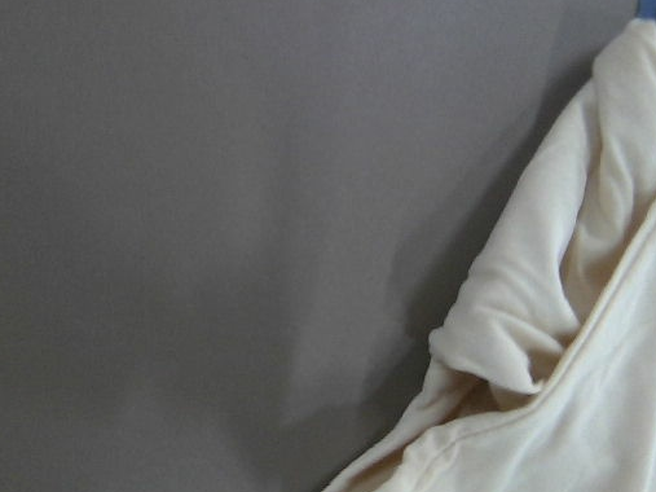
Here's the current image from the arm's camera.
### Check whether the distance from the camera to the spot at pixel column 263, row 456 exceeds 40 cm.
no

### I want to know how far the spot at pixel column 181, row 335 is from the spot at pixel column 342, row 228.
6 cm

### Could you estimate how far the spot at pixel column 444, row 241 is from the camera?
19 cm

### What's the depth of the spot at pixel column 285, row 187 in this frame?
17 cm

